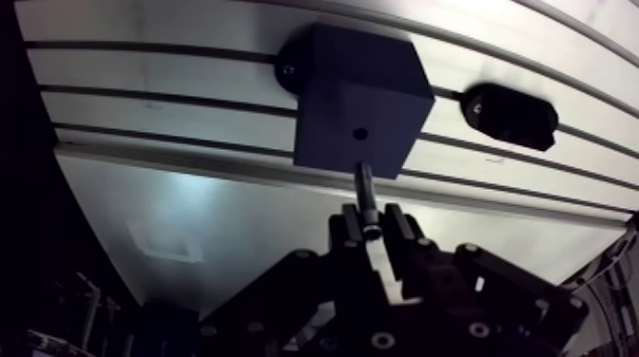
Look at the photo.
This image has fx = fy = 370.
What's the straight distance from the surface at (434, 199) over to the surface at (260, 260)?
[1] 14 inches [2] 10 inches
2
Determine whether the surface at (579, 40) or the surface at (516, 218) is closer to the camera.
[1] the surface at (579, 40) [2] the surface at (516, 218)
1
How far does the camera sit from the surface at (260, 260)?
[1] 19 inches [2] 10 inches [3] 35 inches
1
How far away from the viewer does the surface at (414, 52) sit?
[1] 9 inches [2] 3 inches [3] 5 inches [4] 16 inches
1
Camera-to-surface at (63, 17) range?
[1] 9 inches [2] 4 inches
1
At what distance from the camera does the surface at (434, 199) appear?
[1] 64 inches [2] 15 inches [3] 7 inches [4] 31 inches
2
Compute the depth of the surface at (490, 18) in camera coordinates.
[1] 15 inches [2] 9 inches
2
